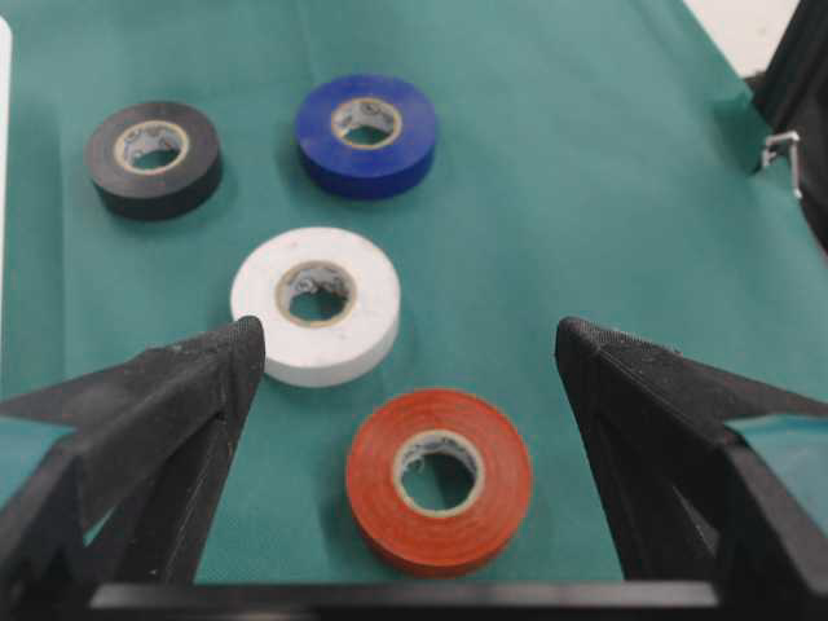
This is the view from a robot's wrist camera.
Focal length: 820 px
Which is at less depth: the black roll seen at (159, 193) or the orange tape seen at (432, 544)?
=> the orange tape
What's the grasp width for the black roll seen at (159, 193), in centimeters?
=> about 6.5 centimeters
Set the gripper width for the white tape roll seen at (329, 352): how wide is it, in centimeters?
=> about 7.6 centimeters
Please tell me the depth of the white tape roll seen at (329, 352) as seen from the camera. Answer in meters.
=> about 0.362 meters
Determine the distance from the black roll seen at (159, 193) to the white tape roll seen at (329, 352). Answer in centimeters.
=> about 12.6 centimeters
